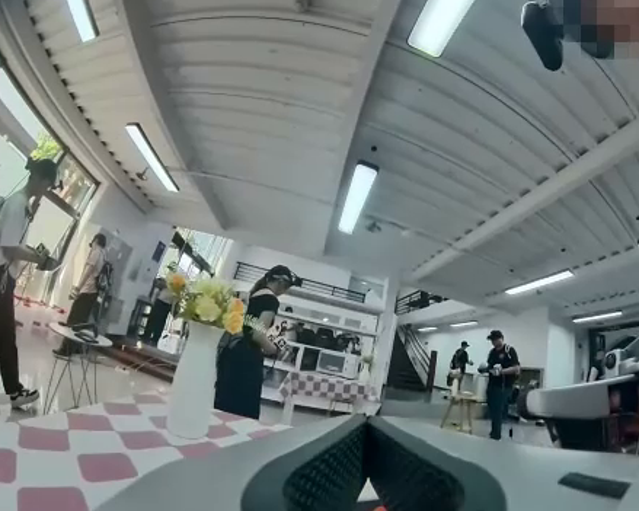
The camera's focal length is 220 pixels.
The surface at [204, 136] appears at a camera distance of 2.51 meters.
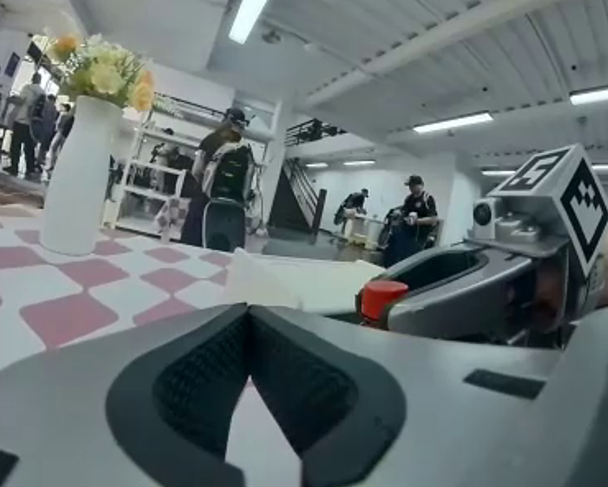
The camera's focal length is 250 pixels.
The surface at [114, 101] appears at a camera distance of 0.25 meters.
